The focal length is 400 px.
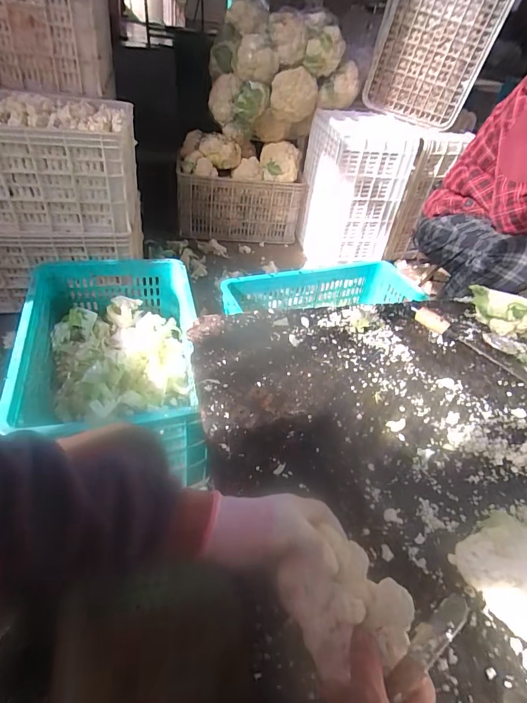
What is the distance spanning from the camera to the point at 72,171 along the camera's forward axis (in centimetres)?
98.2

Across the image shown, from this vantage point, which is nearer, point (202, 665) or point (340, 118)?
point (202, 665)

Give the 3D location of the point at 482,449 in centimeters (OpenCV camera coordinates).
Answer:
(31.7, 14.1, 58.2)

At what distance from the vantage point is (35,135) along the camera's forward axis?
35.84 inches

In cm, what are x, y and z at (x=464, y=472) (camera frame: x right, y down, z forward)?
(27.5, 16.5, 55.1)

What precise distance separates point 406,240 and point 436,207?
0.560m

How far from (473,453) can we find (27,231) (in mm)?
1135

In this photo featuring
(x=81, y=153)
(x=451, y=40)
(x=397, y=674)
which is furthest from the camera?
(x=451, y=40)

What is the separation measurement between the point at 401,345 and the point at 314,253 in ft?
3.570

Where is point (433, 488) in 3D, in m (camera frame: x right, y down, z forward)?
(0.222, 0.179, 0.527)

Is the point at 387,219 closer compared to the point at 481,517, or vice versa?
the point at 481,517

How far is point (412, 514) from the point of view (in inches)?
19.47

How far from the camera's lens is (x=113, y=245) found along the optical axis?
1118 millimetres

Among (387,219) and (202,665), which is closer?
(202,665)

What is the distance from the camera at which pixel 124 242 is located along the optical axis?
111.9 cm

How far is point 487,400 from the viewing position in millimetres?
663

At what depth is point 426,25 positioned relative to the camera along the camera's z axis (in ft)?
4.438

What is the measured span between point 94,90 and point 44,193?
43.3cm

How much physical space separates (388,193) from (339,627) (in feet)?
4.834

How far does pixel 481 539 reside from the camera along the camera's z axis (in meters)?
0.441

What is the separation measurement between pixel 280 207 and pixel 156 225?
66.8 centimetres

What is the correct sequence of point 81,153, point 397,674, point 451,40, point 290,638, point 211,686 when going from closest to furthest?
point 397,674 → point 290,638 → point 211,686 → point 81,153 → point 451,40

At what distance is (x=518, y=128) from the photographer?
981 mm
